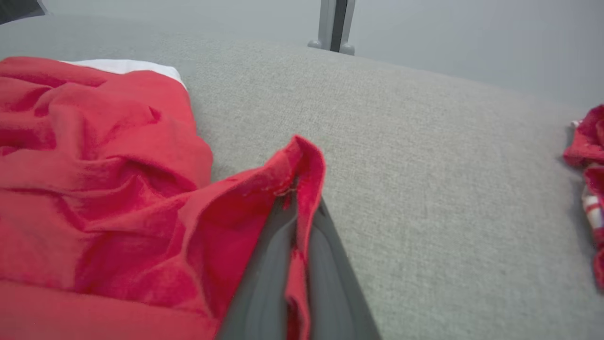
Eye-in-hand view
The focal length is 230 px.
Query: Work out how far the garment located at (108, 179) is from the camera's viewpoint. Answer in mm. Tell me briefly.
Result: The garment located at (108, 179) appears at a camera distance of 118 millimetres.
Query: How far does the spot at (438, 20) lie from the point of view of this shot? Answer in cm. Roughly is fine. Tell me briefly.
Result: The distance between the lens and the spot at (438, 20) is 50 centimetres.
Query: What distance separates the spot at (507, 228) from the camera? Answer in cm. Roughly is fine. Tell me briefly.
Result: The camera is separated from the spot at (507, 228) by 14 centimetres.
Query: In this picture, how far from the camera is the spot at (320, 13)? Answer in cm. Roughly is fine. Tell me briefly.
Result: From where the picture was taken, the spot at (320, 13) is about 56 centimetres away.
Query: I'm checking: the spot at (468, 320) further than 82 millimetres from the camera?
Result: Yes.
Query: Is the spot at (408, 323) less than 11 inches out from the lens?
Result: Yes.
